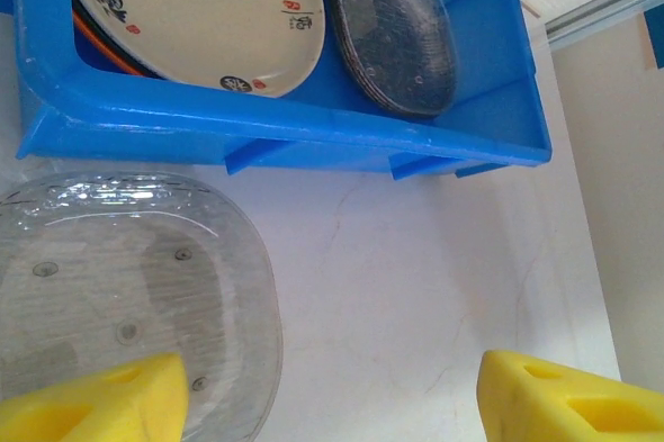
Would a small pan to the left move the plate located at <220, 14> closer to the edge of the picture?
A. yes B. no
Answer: B.
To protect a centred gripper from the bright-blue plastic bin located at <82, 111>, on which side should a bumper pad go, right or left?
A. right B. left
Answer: B.
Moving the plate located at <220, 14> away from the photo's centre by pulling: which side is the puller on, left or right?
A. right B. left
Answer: B.
